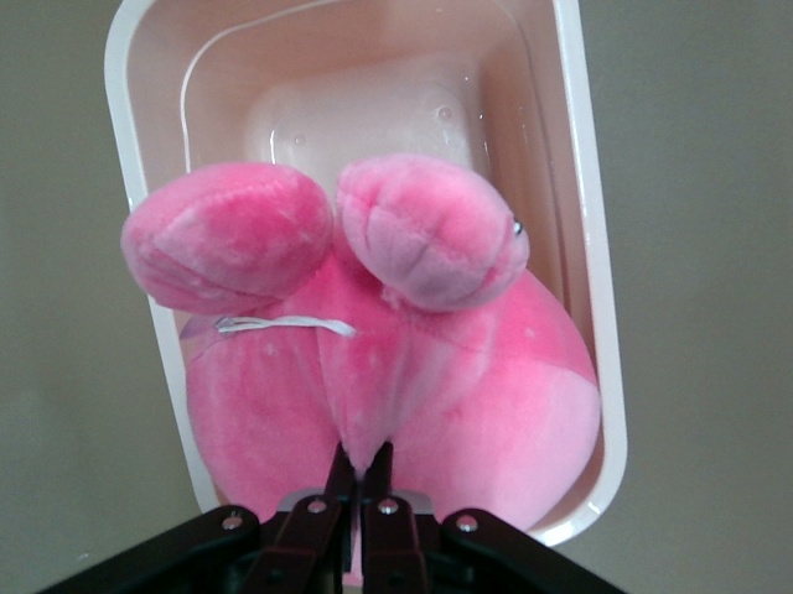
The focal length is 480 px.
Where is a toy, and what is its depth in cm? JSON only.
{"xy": [387, 316], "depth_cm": 17.2}
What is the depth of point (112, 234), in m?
0.392
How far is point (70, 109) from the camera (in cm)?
38.0
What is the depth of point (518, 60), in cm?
29.0
